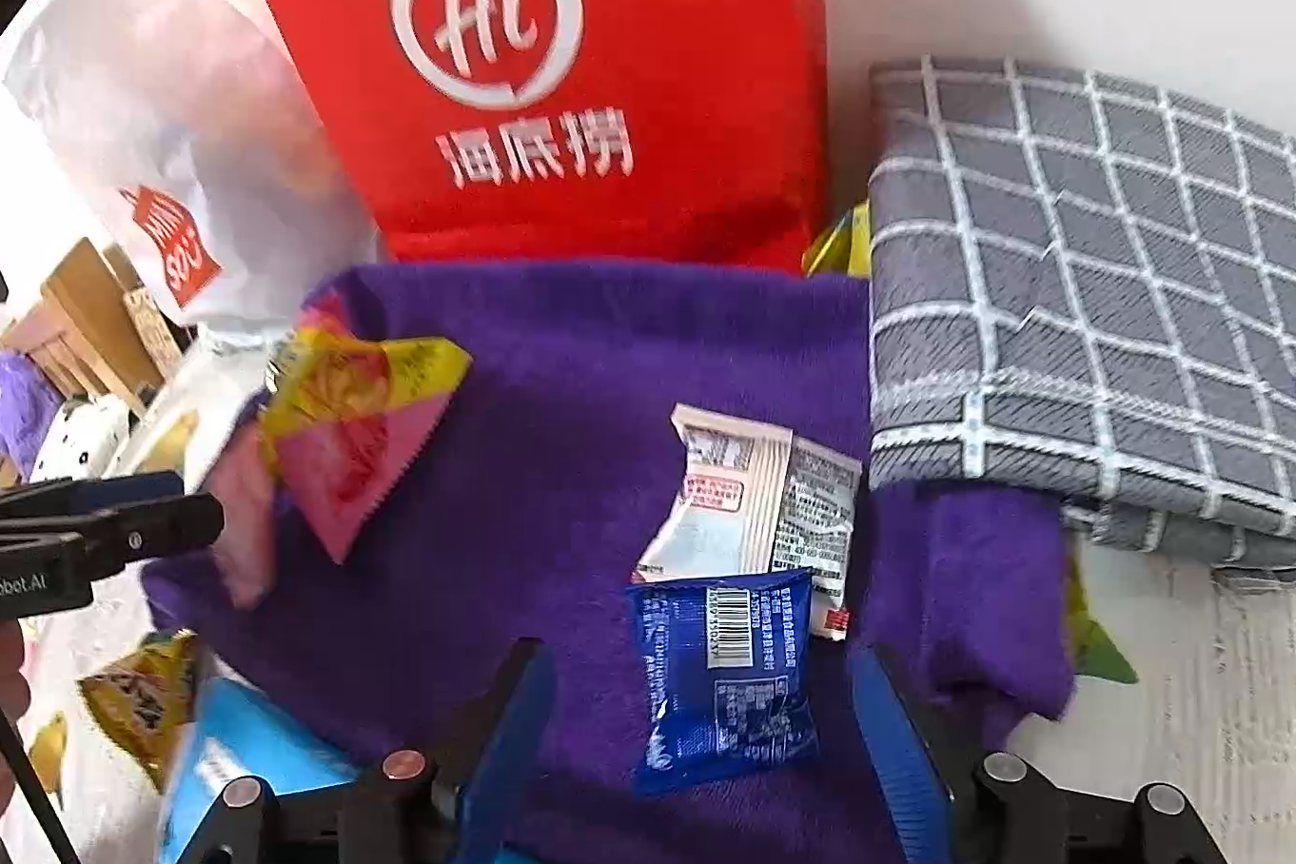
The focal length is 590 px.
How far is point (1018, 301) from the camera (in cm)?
16.0
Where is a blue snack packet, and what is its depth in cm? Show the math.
Pixel: (721, 643)
Endpoints: (647, 685), (802, 678)
Apparent span = √((802 − 647)² + (685 − 678)²) = 155 px
Physical span ≈ 4.1 cm
Distance = focal length × physical span / apparent span = 590 × 4.1 / 155 = 15.6 cm
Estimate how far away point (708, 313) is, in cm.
22.3
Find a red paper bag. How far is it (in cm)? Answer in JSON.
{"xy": [558, 55], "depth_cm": 15.8}
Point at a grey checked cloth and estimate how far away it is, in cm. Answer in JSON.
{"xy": [1129, 291], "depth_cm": 16.0}
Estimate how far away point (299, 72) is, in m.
0.164
